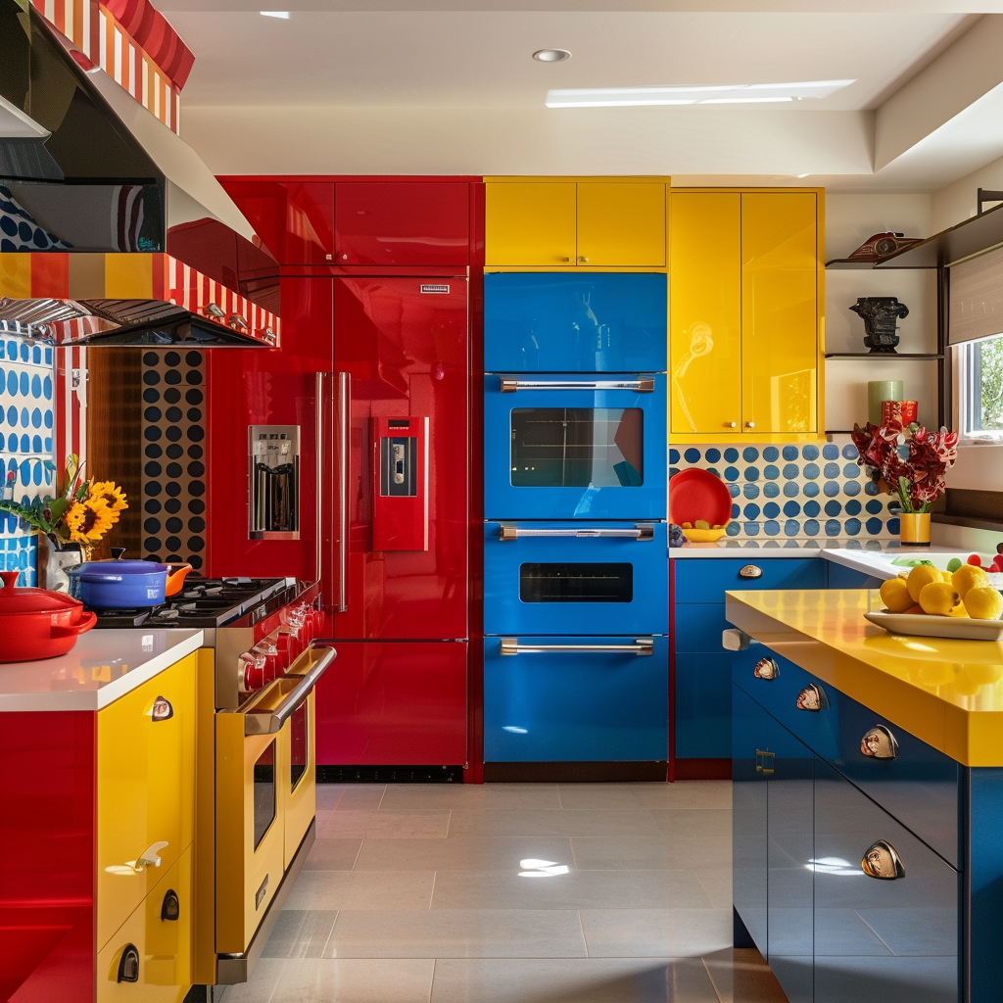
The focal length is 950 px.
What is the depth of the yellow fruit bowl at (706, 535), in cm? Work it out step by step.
Edge pixels: (683, 534), (725, 534)
Physical span: about 18.1 cm
Span in pixels = 725 - 683 = 42 px
Depth = focal length * physical span / span in pixels = 950 * 18.1 / 42 = 409.4 cm
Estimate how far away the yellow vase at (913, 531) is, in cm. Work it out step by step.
Edge pixels: (915, 512), (915, 546)
Physical span: about 14.0 cm
Span in pixels = 546 - 512 = 34 px
Depth = focal length * physical span / span in pixels = 950 * 14.0 / 34 = 391.2 cm
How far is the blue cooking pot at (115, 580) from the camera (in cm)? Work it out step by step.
Edge pixels: (63, 569), (168, 569)
Physical span: about 25.2 cm
Span in pixels = 168 - 63 = 105 px
Depth = focal length * physical span / span in pixels = 950 * 25.2 / 105 = 228.0 cm
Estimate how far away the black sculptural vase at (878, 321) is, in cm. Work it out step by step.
Edge pixels: (849, 308), (908, 308)
Physical span: about 25.8 cm
Span in pixels = 908 - 849 = 59 px
Depth = focal length * physical span / span in pixels = 950 * 25.8 / 59 = 415.4 cm
